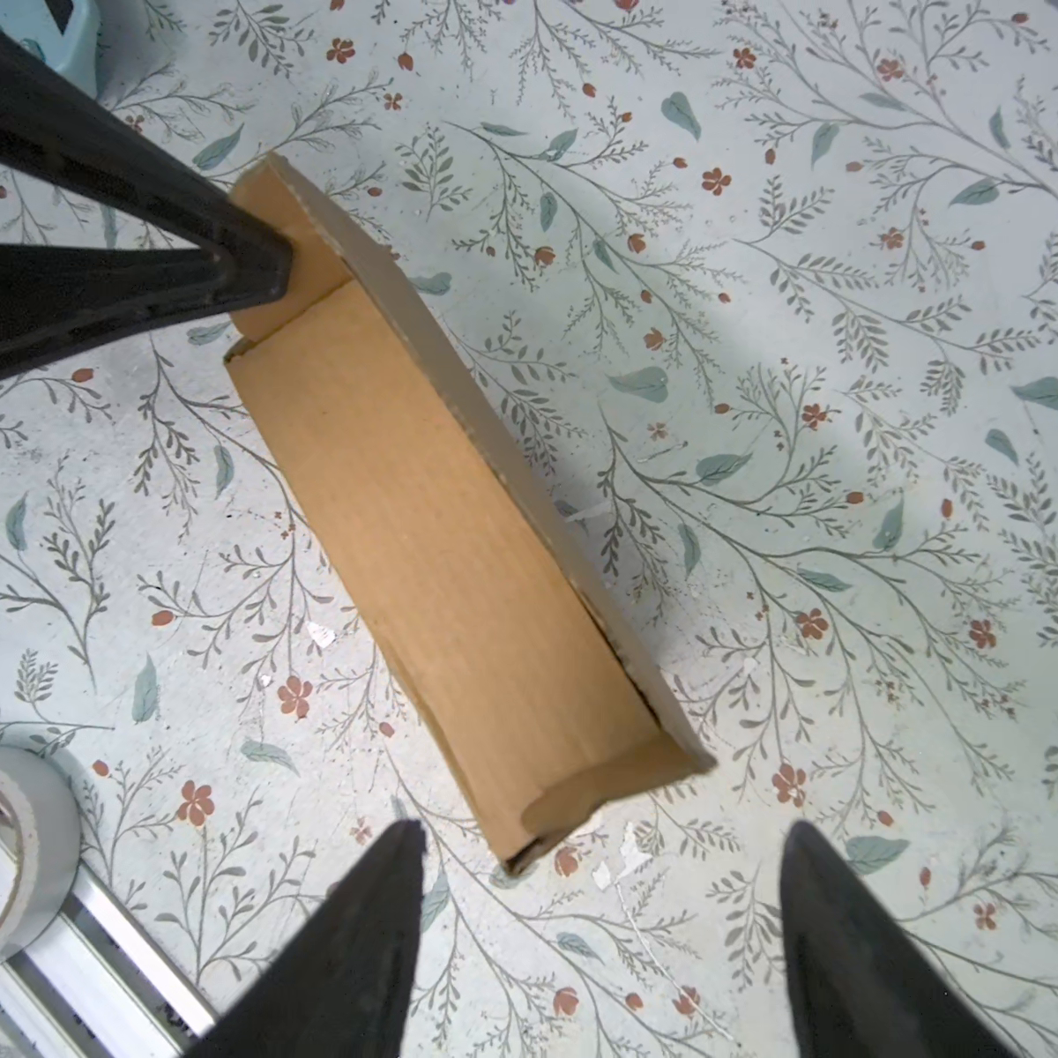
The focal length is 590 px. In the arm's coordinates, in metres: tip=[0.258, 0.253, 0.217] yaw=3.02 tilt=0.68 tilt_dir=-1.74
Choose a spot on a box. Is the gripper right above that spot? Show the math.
Box: pixel (514, 651)
Going straight down, the gripper lands at: (605, 789)
Offset right in the picture ≈ -0.024 m
Offset up in the picture ≈ 0.031 m
Picture right, in the arm's axes = (cos(yaw), sin(yaw)) = (cos(3.02), sin(3.02)) = (-0.993, 0.121)
Picture up, in the arm's axes = (-sin(yaw), cos(yaw)) = (-0.121, -0.993)
Move = offset right × picture right + offset up × picture up = -0.024 × (-0.993, 0.121) + 0.031 × (-0.121, -0.993) = (0.020, -0.034) m
Target = tip + move = (0.258, 0.253) + (0.020, -0.034) = (0.278, 0.219) m
Distance to move = √(0.020² + (-0.034)²) = 0.039 m
Lined up (within 0.02 m)? 0.039 ≥ 0.02, so no
